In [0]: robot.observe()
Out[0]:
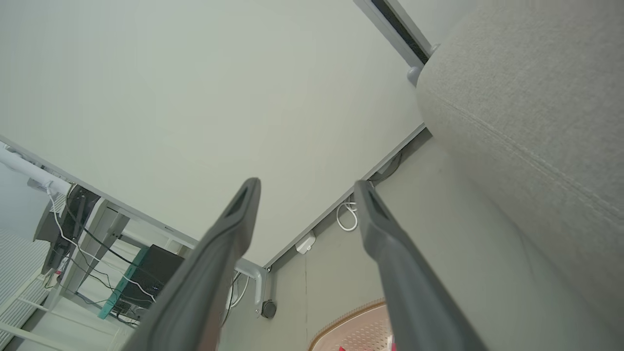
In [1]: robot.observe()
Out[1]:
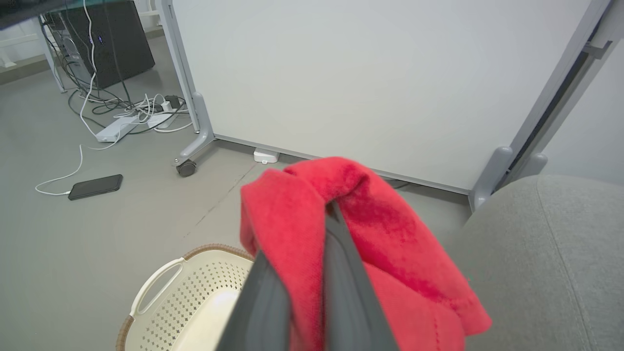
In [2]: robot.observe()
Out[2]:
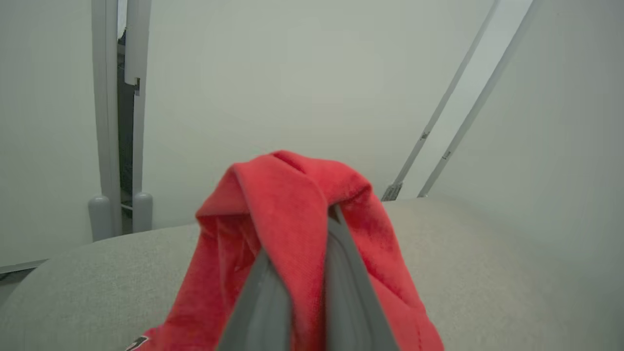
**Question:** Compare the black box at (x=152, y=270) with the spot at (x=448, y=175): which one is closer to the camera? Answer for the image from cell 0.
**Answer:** the spot at (x=448, y=175)

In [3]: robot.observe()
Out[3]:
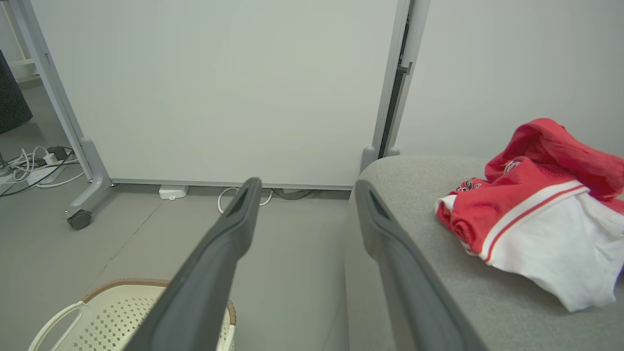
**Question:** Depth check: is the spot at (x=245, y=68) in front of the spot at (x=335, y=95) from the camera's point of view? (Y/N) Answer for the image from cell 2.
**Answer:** Y

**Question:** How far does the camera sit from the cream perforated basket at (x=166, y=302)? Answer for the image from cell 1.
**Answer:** 426 mm

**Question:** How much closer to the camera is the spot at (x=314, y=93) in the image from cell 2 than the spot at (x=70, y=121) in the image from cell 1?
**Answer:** 556 mm

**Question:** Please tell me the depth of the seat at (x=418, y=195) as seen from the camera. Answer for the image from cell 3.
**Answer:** 372 mm

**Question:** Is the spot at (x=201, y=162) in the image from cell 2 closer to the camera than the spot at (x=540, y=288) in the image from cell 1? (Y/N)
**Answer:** N

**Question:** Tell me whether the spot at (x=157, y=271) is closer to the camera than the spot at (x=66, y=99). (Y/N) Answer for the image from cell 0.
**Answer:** N

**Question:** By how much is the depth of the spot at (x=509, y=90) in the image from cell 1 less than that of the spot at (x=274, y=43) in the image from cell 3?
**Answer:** 112 mm

